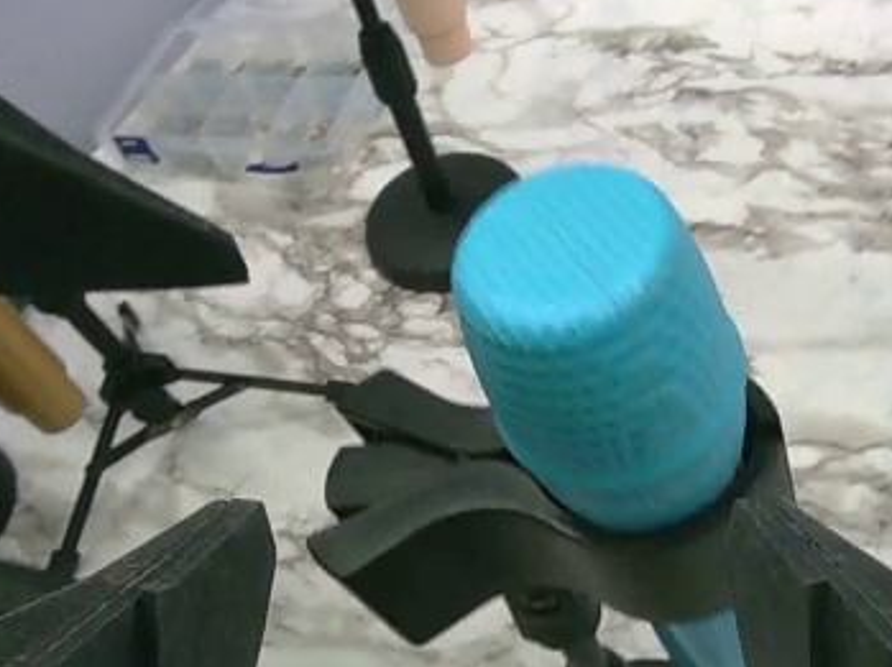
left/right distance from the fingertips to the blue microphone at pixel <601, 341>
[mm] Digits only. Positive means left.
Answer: -15
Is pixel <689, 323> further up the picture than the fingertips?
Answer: yes
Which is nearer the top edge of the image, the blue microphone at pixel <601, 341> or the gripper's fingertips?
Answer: the blue microphone at pixel <601, 341>
